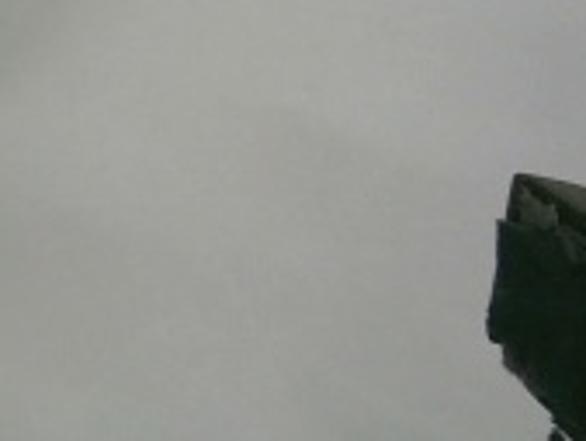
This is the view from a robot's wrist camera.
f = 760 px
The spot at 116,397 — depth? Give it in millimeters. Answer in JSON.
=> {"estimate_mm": 231}
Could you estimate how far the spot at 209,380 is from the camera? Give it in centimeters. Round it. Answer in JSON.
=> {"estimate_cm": 22}
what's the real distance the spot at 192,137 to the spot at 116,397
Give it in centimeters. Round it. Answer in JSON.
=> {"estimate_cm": 9}
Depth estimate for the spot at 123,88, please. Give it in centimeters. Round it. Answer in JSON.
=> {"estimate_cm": 29}
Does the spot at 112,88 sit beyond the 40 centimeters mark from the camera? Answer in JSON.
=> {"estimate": false}
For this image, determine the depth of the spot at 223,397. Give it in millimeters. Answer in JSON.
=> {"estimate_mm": 218}
